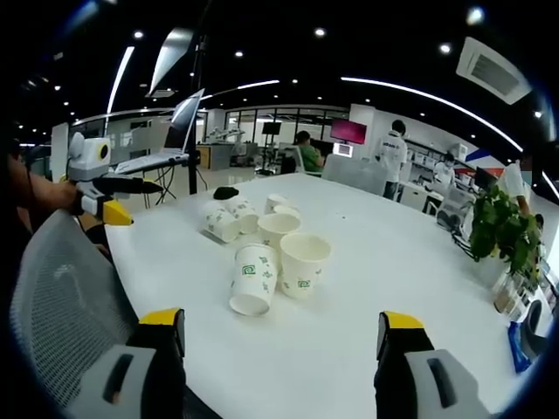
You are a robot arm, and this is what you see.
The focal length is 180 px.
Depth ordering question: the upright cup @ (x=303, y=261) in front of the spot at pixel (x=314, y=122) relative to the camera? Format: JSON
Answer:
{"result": true}
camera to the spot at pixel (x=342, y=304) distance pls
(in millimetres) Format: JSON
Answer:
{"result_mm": 264}
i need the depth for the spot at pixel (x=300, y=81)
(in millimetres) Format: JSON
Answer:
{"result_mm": 3420}
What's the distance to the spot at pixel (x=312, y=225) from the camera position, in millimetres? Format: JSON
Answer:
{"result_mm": 518}
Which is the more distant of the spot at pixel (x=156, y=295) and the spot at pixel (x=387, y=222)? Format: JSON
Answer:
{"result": "spot at pixel (x=387, y=222)"}
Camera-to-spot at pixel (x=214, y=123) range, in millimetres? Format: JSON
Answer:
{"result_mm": 4988}
